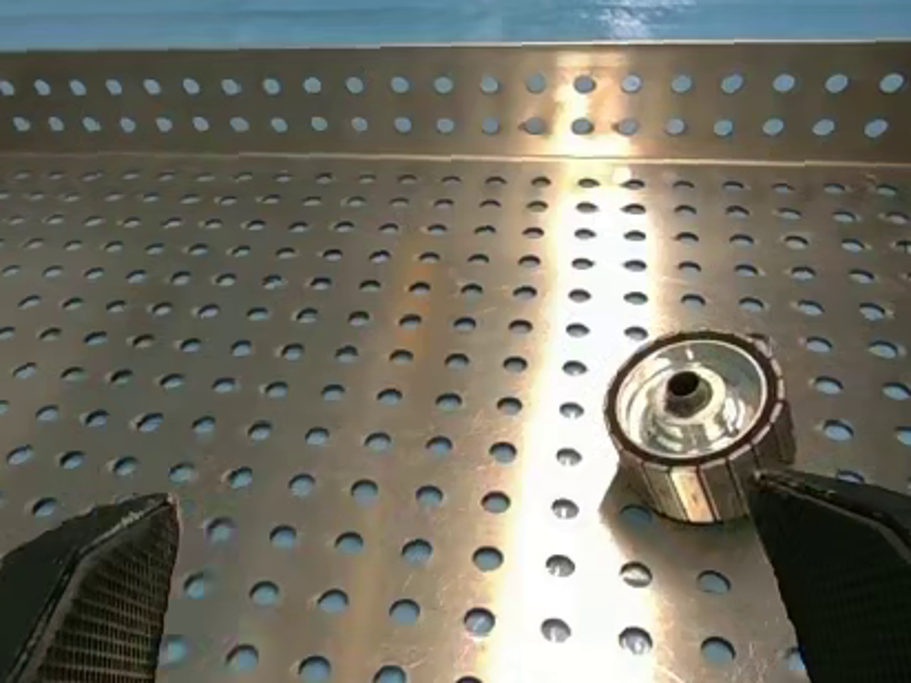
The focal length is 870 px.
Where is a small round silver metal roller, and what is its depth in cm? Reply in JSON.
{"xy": [697, 403], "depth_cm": 18.2}
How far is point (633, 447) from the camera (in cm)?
18.6
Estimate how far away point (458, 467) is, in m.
0.208
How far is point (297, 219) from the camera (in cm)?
28.6
